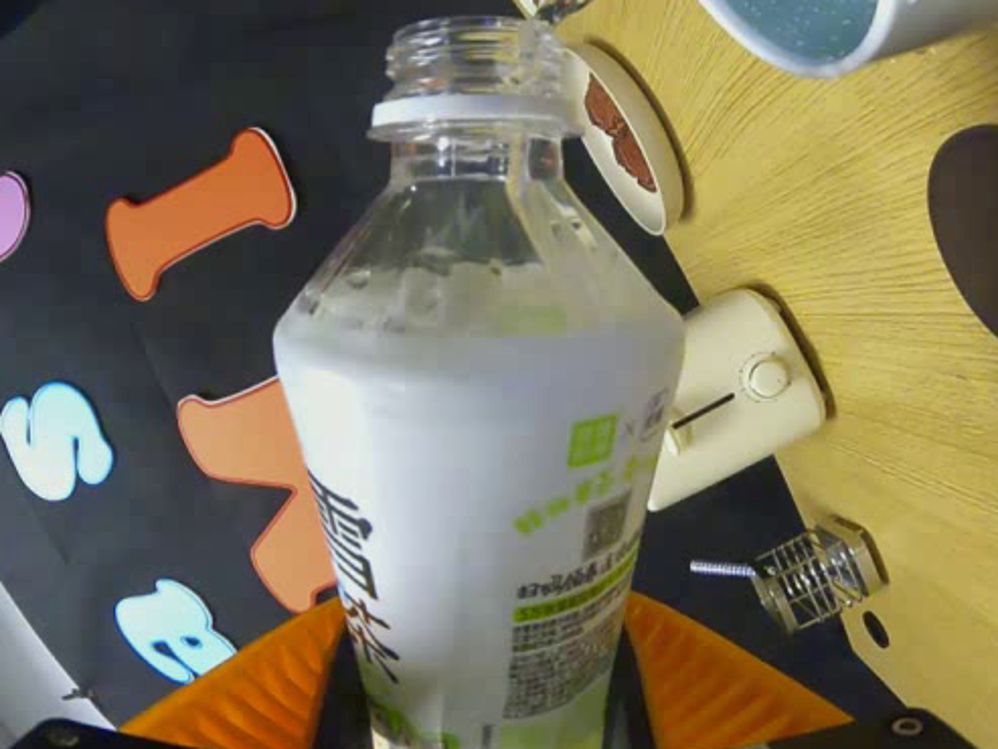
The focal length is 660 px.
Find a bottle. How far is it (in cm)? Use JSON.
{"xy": [474, 337], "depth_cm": 7.8}
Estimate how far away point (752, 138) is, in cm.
35.8
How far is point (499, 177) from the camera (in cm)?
9.2
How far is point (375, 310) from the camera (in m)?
0.083
